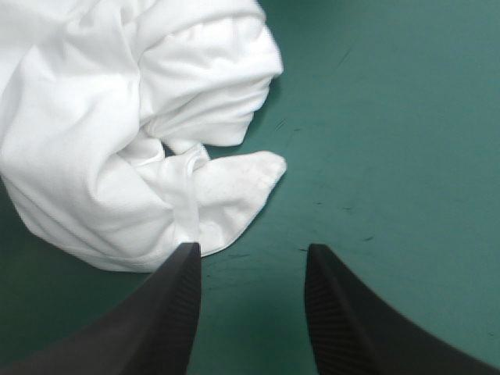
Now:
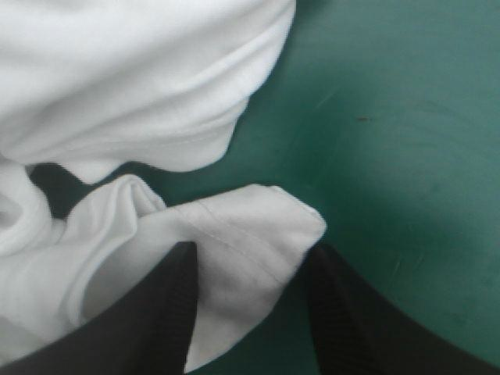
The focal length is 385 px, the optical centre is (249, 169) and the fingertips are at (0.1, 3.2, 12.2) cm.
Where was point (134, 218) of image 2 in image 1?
[203, 161]
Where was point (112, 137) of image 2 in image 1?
[202, 121]
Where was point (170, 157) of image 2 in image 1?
[222, 134]
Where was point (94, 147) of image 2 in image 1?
[193, 127]
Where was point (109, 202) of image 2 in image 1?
[193, 154]
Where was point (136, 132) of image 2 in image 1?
[212, 118]
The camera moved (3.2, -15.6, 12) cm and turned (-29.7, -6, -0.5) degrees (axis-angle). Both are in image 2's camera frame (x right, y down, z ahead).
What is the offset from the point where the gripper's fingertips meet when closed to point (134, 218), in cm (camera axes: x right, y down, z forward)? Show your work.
Same point in image 1: (203, 161)
Lens distortion: small
Without the rotation = (203, 161) rotated by (29.7, 6, 0.5) degrees = (241, -61)
Disparity in y = -61 - 218 = -279 px
Pixels from centre = -61 - 169 = -230 px
Depth = (focal length × move down - pixels from centre × move ahead) / disparity = (385 × (-15.6) - (-230) × 12) / (-279) = (-6006 - (-2760)) / (-279) = -3246 / (-279) = 11.6 cm
Right of the camera = (x - centre x) × depth / focal length = (134 - 249) × 11.6 / 385 = -3.5 cm
Down from the camera = (y - centre y) × depth / focal length = (218 - 169) × 11.6 / 385 = 1.5 cm
From the fingertips = (right, down, depth) - fingertips = (-3.5, 1.5, 11.6) - (0.1, 3.2, 12.2) = (-3.6, -1.7, -0.6) cm
Is that point where the fingertips would close? maybe
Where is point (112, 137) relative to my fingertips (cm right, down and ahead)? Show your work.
Same point in image 1: (202, 121)
Lens distortion: small
Without the rotation = (202, 121) rotated by (29.7, 6, 0.5) degrees = (239, -118)
Disparity in y = -118 - 137 = -255 px
Pixels from centre = -118 - 169 = -287 px
Depth = (focal length × move down - pixels from centre × move ahead) / disparity = (385 × (-15.6) - (-287) × 12) / (-255) = (-6006 - (-3444)) / (-255) = -2562 / (-255) = 10.0 cm
Right of the camera = (x - centre x) × depth / focal length = (112 - 249) × 10.0 / 385 = -3.6 cm
Down from the camera = (y - centre y) × depth / focal length = (137 - 169) × 10.0 / 385 = -0.8 cm
From the fingertips = (right, down, depth) - fingertips = (-3.6, -0.8, 10.0) - (0.1, 3.2, 12.2) = (-3.7, -4.0, -2.2) cm
Is that point where the fingertips would close? no
